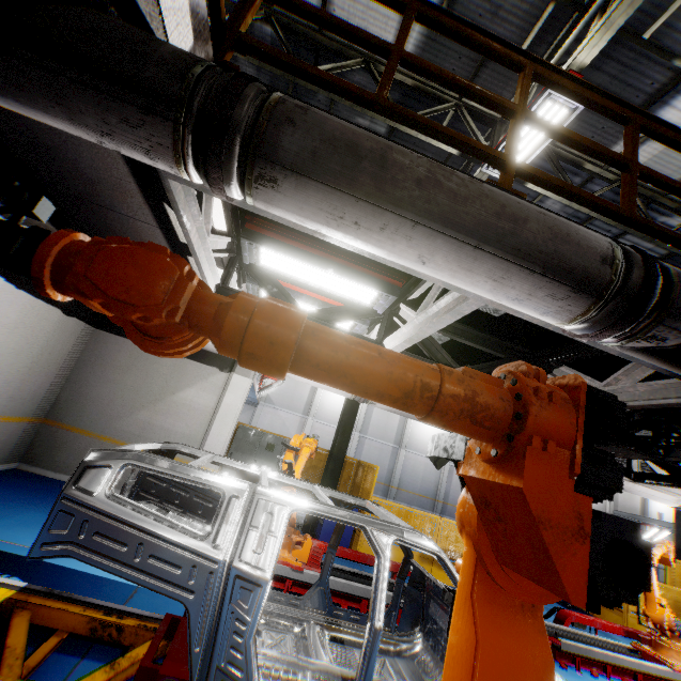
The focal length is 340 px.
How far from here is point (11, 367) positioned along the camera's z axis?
620cm

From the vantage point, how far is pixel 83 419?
25.6 feet

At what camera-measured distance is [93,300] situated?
73 cm

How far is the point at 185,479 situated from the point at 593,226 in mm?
10232

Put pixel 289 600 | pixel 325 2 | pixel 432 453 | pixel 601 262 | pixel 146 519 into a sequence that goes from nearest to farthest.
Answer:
pixel 432 453 < pixel 601 262 < pixel 146 519 < pixel 289 600 < pixel 325 2

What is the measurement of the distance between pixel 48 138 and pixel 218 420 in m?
6.44

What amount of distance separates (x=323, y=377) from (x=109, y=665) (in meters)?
3.71

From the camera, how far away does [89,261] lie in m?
0.70

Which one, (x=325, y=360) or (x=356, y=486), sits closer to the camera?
(x=325, y=360)

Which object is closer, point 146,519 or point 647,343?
point 647,343

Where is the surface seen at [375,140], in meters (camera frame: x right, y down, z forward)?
(0.15, -0.87, 1.48)

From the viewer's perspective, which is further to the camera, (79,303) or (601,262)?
(79,303)

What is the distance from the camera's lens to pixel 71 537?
2.25 m

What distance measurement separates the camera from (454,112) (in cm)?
689

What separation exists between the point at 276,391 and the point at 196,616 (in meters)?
25.0

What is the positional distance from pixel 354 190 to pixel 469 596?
151 cm

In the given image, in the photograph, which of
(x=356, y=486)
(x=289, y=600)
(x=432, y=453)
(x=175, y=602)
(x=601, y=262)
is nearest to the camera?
(x=432, y=453)

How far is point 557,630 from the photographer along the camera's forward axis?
6883 millimetres

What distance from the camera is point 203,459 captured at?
3345 millimetres

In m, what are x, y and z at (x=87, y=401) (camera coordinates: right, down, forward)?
(-5.83, 1.40, 7.89)

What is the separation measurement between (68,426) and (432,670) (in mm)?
8305

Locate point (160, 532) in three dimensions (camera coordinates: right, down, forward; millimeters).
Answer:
(-1235, 1325, 2360)

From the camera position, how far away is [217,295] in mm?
811
